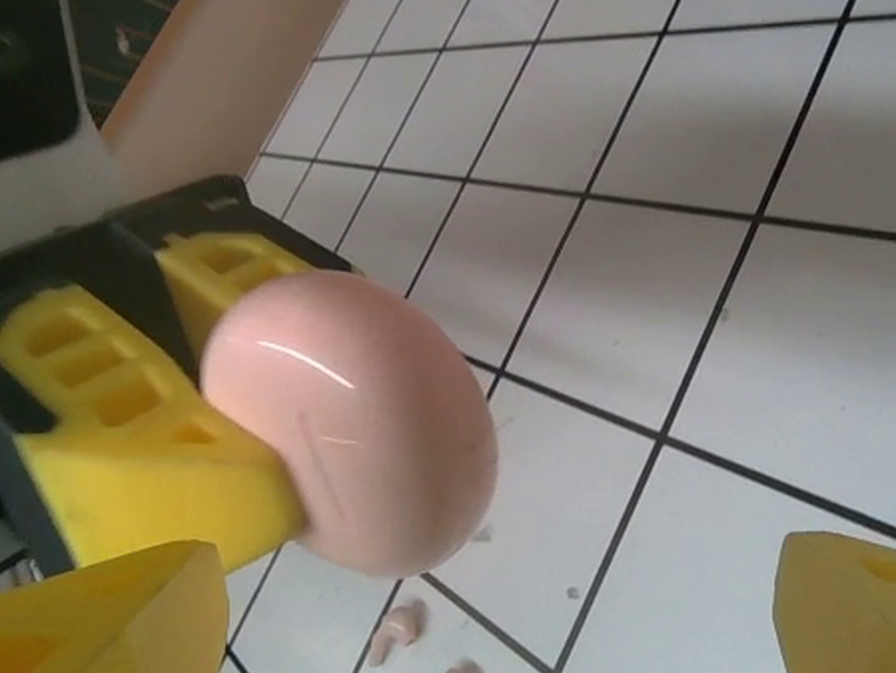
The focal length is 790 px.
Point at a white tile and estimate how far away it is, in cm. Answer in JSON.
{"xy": [639, 274], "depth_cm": 35.8}
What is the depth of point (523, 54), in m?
0.499
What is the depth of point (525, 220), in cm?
42.9
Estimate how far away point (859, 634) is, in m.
0.074
